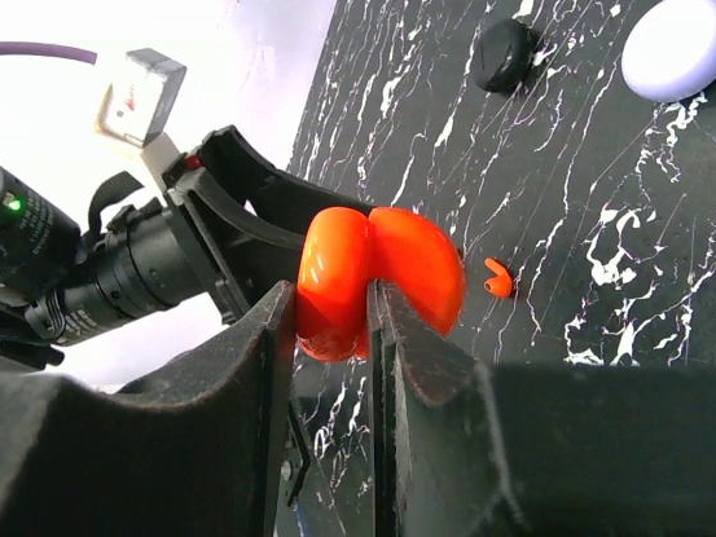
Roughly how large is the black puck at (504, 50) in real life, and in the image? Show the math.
Real size ≈ 4.9 cm
Endpoints: (490, 92), (516, 19)
Size in pixels = √((516 - 490)² + (92 - 19)²) = 77 px
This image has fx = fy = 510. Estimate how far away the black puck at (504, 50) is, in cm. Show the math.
Depth = focal length · real size / size in pixels = 510 · 4.9 / 77 = 32.5 cm
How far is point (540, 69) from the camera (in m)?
0.328
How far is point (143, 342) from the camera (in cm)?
85.0
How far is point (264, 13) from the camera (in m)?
0.706
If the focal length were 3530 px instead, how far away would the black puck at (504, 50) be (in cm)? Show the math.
Depth = focal length · real size / size in pixels = 3530 · 4.9 / 77 = 224.6 cm
